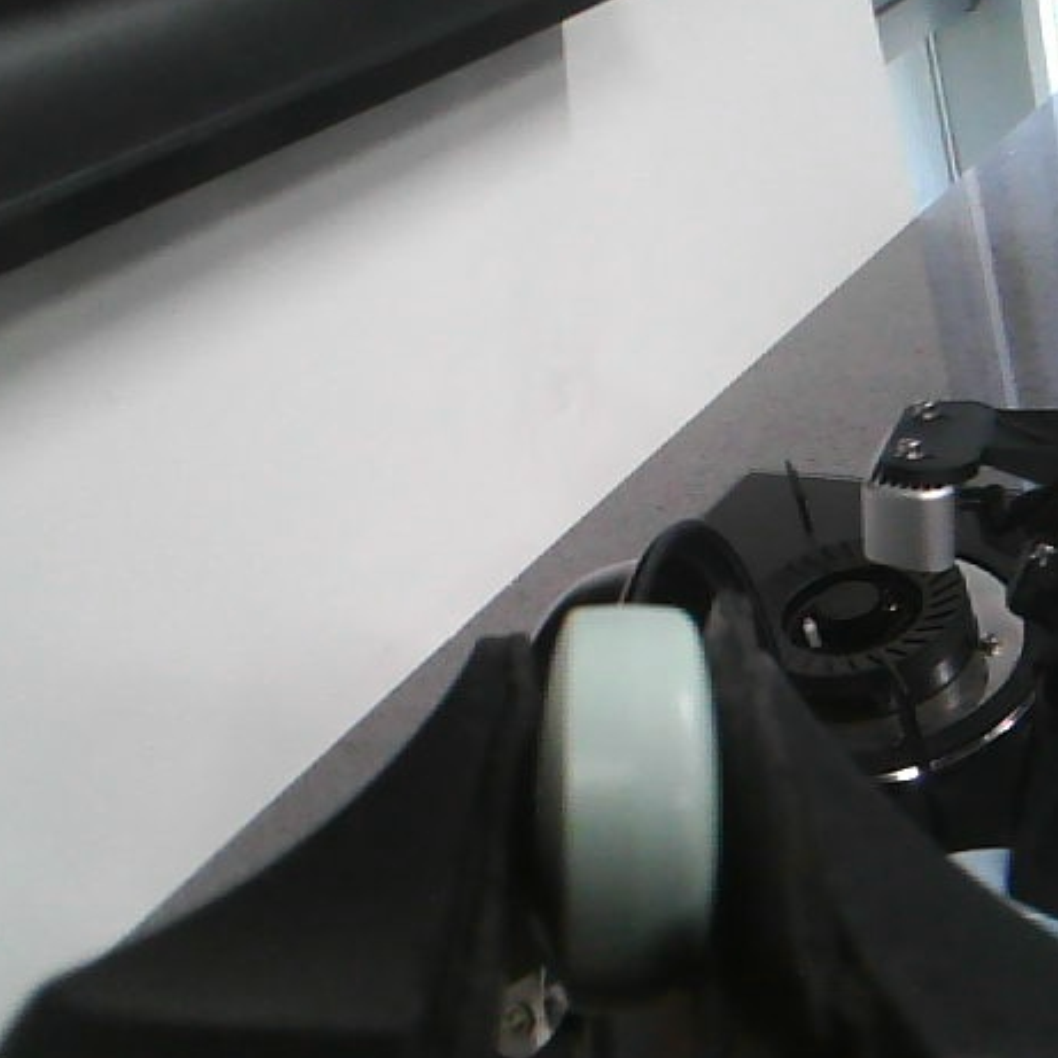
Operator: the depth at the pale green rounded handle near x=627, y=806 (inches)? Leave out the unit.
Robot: 3.5
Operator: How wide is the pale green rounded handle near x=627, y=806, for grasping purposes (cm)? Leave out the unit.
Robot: 1.5
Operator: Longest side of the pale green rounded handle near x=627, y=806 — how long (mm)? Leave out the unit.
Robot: 34
